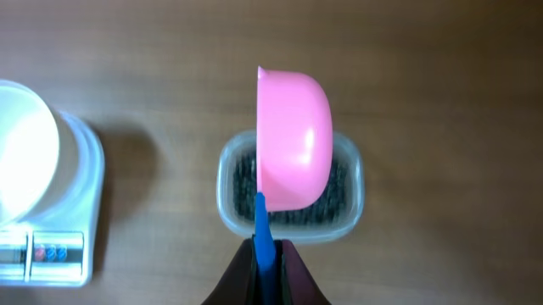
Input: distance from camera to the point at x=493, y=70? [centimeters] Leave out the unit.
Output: 39.9
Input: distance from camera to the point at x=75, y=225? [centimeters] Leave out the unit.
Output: 34.6
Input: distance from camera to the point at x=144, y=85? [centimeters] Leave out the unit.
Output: 40.9
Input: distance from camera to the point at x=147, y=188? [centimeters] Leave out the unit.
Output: 37.7
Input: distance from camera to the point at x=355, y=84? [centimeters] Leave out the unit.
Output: 40.1
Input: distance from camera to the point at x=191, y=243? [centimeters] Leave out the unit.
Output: 36.1
